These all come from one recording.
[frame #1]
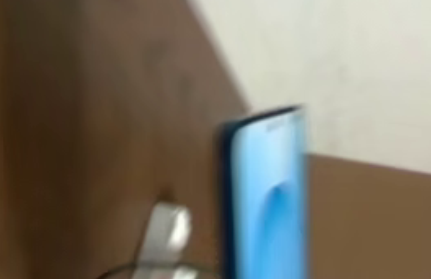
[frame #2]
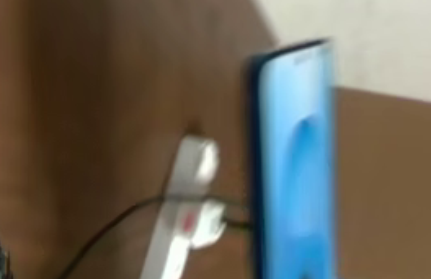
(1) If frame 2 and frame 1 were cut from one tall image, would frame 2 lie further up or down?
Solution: down
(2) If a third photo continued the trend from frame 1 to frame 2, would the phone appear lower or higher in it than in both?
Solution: higher
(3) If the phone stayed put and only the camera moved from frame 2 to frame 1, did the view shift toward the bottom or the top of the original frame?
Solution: the top
